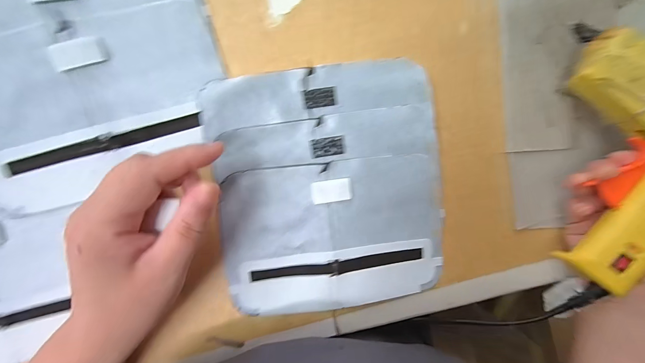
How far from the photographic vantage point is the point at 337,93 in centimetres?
25.1

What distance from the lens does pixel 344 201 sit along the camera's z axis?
0.25 m

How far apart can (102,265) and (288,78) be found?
184mm

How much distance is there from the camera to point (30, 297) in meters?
0.23

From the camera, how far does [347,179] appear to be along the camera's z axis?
0.25 m

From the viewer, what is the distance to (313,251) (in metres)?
0.25

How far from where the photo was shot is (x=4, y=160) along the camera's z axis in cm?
21.7

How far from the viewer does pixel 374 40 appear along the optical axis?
0.25 metres

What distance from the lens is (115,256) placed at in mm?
153

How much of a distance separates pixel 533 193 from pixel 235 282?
292 millimetres

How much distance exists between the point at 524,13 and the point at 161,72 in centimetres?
32.0

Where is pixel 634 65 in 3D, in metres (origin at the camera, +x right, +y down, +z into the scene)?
(0.234, -0.087, 0.214)

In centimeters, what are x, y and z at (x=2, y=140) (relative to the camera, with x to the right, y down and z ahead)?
(-24.1, -3.1, 21.5)

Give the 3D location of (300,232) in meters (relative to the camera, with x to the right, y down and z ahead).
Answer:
(-0.020, 0.044, 0.250)

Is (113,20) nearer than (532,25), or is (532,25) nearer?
(113,20)

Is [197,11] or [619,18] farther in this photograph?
[619,18]

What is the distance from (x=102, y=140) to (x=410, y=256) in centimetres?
27.9

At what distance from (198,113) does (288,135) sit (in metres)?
0.07

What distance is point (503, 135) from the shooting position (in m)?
0.27

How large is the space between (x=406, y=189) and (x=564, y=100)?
0.565ft

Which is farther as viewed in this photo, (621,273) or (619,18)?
(619,18)
